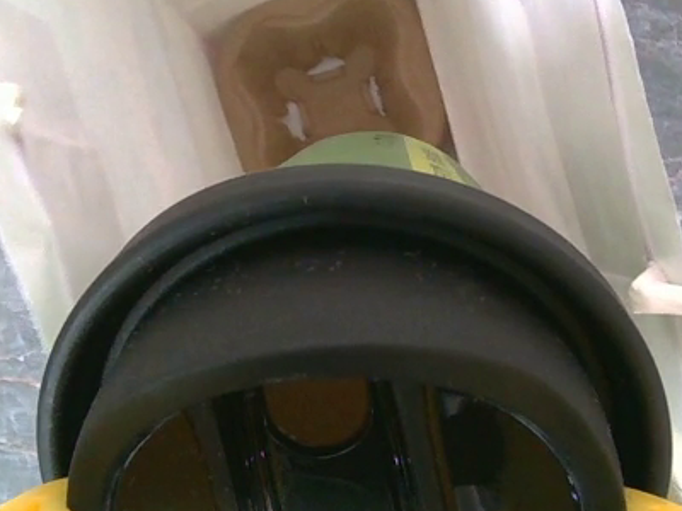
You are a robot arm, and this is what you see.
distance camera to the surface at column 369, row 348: 66 mm.
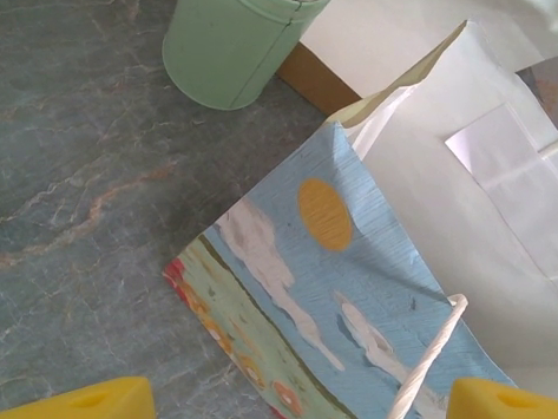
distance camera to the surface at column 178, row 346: 374 mm.
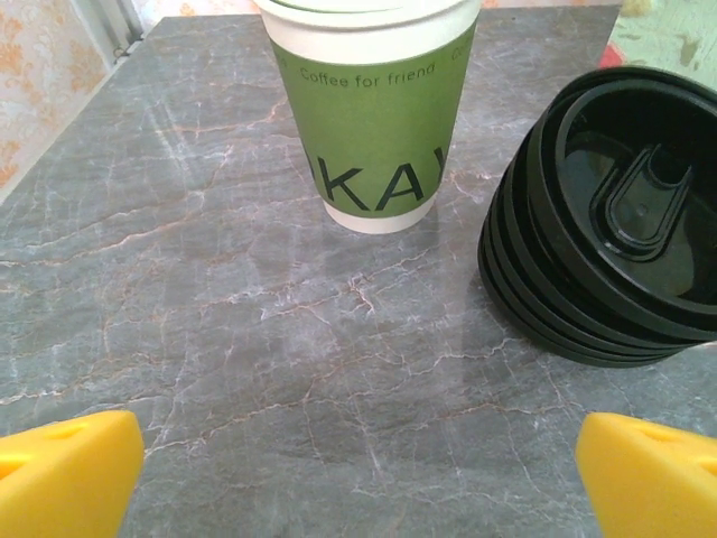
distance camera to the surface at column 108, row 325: 202 mm.
